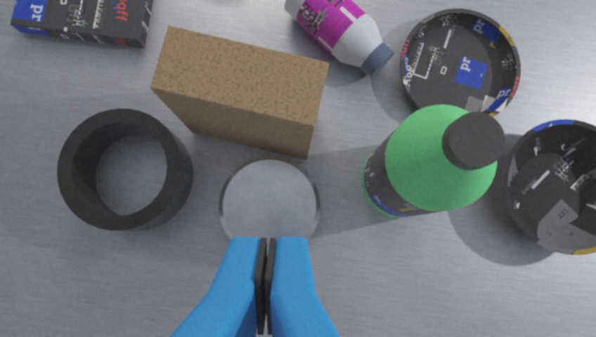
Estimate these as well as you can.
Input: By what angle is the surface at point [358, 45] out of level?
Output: approximately 37°
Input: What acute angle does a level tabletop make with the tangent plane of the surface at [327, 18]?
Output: approximately 29°
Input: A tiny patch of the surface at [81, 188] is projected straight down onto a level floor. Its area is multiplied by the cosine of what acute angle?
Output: approximately 90°
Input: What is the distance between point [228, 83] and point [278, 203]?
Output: approximately 12.7 cm
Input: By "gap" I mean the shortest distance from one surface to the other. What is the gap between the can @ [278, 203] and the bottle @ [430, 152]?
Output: approximately 4.2 cm
